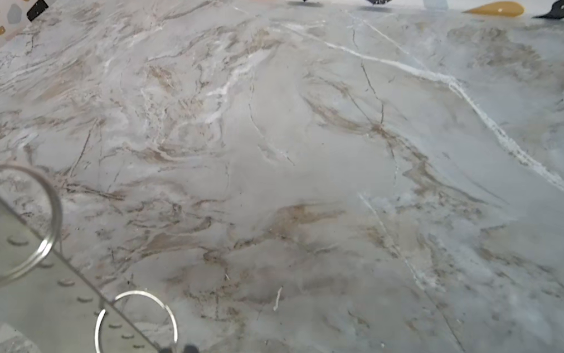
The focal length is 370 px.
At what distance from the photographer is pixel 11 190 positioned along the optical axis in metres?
0.373

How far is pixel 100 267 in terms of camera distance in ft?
1.047

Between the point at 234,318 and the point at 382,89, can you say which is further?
the point at 382,89

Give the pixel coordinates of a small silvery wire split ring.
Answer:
(135, 296)

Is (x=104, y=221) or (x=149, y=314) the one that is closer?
(x=149, y=314)

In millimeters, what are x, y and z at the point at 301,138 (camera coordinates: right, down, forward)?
(15, -38, 408)

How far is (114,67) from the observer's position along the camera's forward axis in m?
0.505

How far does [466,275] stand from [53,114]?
477 millimetres

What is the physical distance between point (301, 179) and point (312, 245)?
0.066 m

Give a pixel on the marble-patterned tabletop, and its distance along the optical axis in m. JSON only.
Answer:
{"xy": [404, 198], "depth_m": 0.361}

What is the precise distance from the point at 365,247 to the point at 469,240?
2.90 inches

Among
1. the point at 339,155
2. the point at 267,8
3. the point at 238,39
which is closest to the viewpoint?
the point at 339,155

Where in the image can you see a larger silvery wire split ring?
(55, 222)

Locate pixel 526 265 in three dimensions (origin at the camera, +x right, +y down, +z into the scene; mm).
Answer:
(164, 57, 327)

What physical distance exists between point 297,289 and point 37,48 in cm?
56.9

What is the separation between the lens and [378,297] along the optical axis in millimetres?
311

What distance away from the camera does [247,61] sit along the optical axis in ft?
1.608

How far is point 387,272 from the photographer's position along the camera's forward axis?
0.322 metres

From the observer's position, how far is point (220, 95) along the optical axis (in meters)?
0.454

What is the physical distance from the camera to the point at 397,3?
22.35 inches
